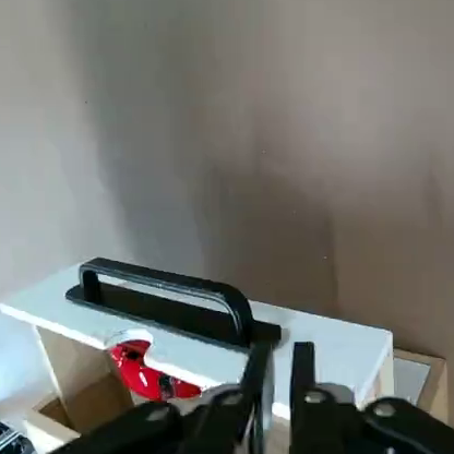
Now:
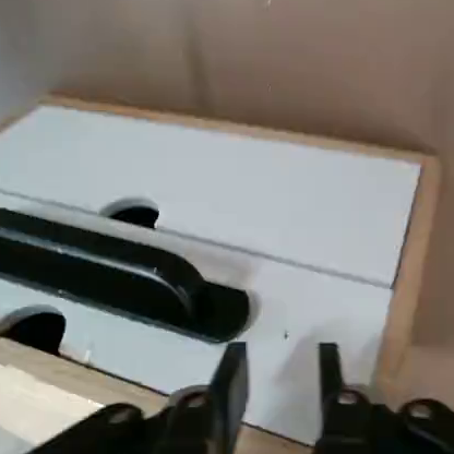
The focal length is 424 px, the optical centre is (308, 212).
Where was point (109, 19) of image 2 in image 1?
[227, 257]
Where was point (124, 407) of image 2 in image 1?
on the gripper
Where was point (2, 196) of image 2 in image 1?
hidden
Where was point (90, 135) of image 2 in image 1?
hidden
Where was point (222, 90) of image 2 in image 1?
[294, 303]
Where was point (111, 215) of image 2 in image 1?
hidden
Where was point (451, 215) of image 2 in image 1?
out of view
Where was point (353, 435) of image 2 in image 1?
on the gripper
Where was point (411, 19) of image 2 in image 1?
[410, 270]
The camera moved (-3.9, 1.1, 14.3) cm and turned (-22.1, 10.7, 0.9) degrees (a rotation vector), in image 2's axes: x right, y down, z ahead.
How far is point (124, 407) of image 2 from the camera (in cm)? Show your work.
In image 1: it moves with the camera, so can't triangulate
Estimated depth ≈ 10.6 cm
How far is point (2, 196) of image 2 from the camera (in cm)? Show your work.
In image 1: hidden, so can't triangulate
Estimated depth ≈ 27.8 cm
